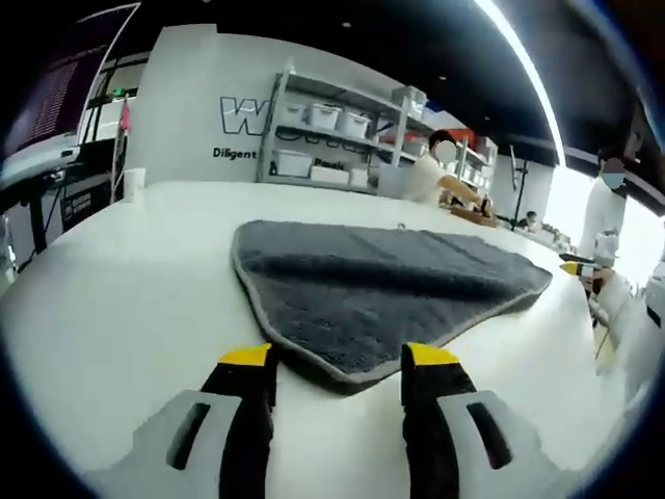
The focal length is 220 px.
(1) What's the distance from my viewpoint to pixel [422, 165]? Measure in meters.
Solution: roughly 1.509m
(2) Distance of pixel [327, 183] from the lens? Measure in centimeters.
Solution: roughly 237.2cm
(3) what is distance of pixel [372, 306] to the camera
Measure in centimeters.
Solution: roughly 18.5cm
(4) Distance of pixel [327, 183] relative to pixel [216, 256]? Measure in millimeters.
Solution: roughly 2269mm
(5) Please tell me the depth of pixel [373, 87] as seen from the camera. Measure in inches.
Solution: roughly 103.0in
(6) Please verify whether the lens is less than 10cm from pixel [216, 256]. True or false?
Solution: false
